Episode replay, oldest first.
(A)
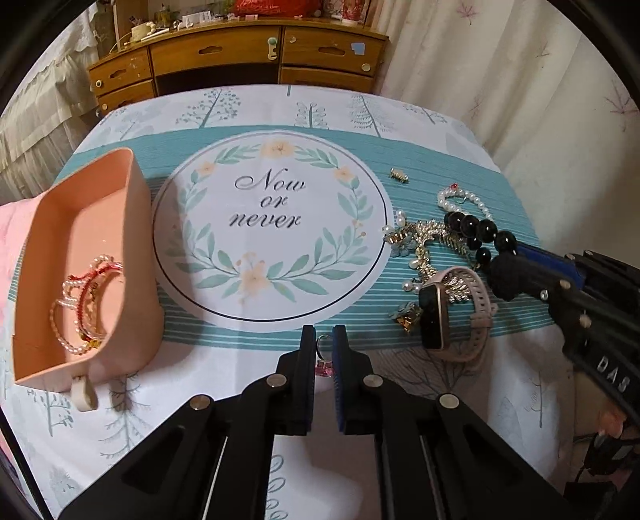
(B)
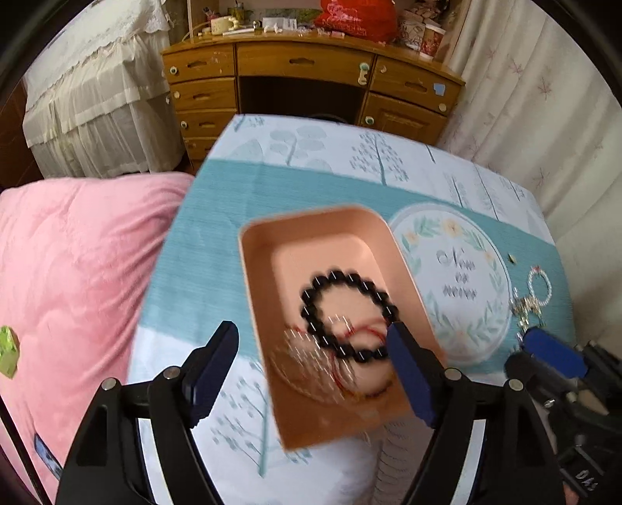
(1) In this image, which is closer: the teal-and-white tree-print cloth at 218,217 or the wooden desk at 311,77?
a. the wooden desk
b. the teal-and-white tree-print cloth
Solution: b.
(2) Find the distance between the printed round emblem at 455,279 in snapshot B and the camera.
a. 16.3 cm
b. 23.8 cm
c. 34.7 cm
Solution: b.
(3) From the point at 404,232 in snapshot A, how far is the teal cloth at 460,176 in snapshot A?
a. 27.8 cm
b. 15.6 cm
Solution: b.
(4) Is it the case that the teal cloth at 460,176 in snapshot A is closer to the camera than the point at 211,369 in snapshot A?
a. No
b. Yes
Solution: a.
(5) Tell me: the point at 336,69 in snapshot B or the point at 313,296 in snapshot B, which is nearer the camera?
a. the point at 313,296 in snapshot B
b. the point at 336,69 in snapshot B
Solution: a.
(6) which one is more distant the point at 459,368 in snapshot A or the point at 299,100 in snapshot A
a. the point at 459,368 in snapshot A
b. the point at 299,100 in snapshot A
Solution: b.
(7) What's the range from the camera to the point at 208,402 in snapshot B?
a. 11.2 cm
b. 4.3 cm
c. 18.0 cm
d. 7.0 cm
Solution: d.
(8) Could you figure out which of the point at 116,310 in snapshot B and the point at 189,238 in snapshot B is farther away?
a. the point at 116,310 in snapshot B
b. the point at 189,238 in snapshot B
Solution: a.
